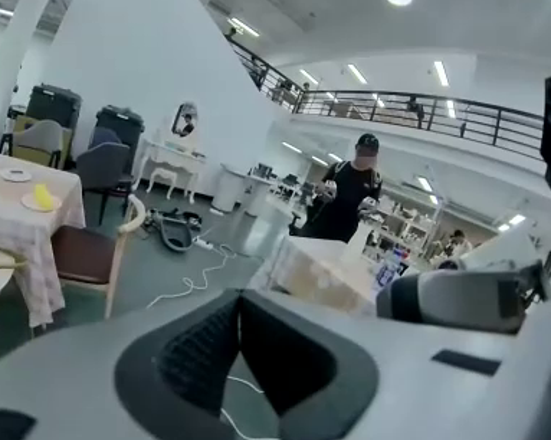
Let me know the depth of the spot at (x=400, y=28).
A. 3721cm
B. 369cm
C. 796cm
D. 1721cm
B
Tell me the distance between the camera and the spot at (x=266, y=108).
A. 250cm
B. 383cm
B
I want to know how far the spot at (x=236, y=281) is from the camera.
A. 98cm
B. 196cm
C. 393cm
B
How far does the spot at (x=242, y=256) lie from the point of view of this shot?
A. 148cm
B. 249cm
B
Find the distance between the spot at (x=41, y=130) and the camera.
A. 105cm
B. 63cm
A
What depth would a depth sensor at the camera report for the spot at (x=98, y=302)?
A. 103cm
B. 166cm
A
What's the z-distance of the spot at (x=117, y=286) from the camera?
A. 72cm
B. 118cm
B
